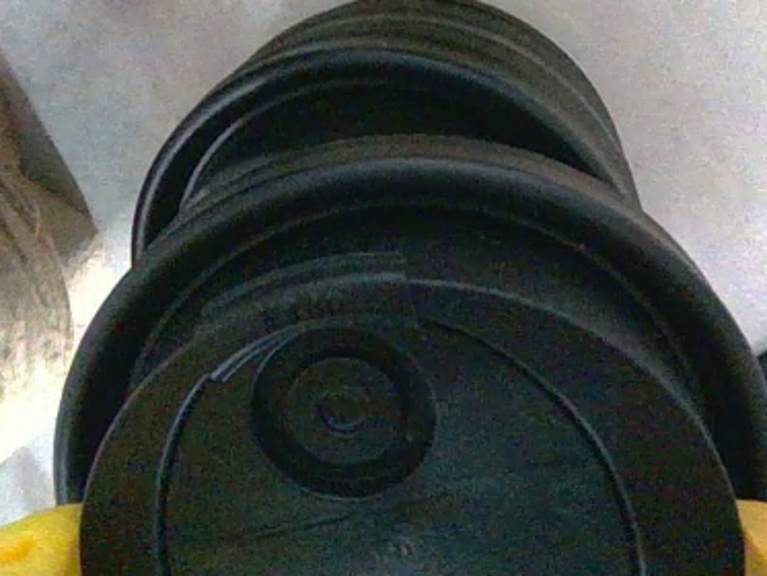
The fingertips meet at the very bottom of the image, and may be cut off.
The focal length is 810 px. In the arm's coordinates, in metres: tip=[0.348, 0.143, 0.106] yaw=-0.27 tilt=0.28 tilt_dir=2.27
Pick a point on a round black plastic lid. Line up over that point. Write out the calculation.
Round black plastic lid: at (367, 416)
Spot straight below the gripper: (410, 558)
Offset right in the image ≈ -0.003 m
Offset up in the image ≈ 0.022 m
Image right, in the arm's axes = (cos(yaw), sin(yaw)) = (cos(-0.27), sin(-0.27)) = (0.964, -0.267)
Image up, in the arm's axes = (-sin(yaw), cos(yaw)) = (0.267, 0.964)
Move = offset right × image right + offset up × image up = -0.003 × (0.964, -0.267) + 0.022 × (0.267, 0.964) = (0.003, 0.022) m
Target = tip + move = (0.348, 0.143) + (0.003, 0.022) = (0.351, 0.165) m
Distance to move = √(0.003² + 0.022²) = 0.022 m
Lined up before moving (within 0.02 m)? 0.022 ≥ 0.02, so no
